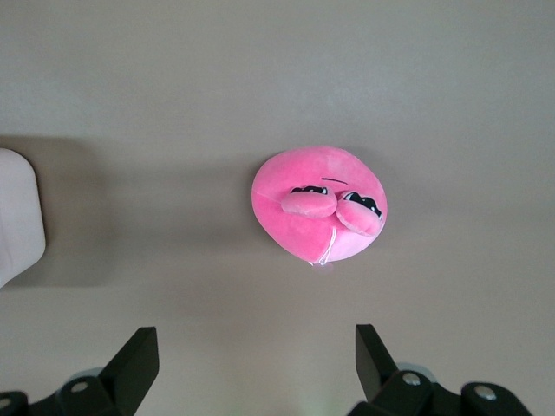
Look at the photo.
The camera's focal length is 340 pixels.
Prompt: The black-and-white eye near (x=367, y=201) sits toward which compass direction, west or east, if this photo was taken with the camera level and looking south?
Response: West

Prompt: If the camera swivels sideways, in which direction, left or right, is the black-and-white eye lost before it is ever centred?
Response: Left

